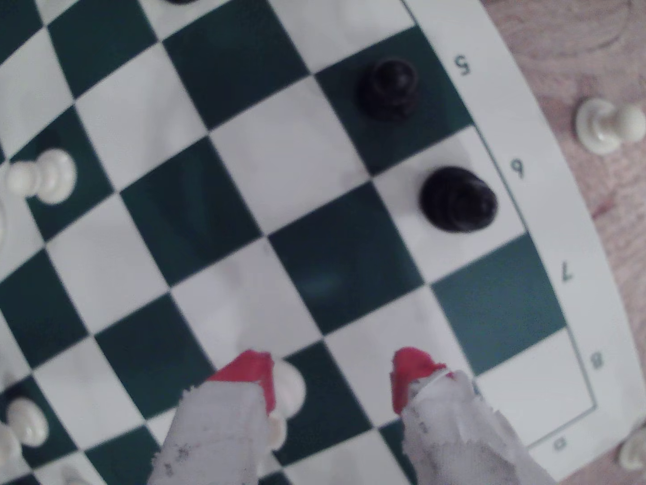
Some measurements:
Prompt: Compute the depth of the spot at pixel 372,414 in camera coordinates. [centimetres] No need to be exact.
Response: 17

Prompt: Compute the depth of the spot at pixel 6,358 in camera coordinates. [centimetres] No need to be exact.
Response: 18

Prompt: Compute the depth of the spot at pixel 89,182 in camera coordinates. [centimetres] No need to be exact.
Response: 17

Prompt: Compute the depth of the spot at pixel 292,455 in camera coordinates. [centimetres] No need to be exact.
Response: 17

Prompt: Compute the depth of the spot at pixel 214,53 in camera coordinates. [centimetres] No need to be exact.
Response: 16

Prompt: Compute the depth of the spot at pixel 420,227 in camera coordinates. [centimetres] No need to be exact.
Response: 16

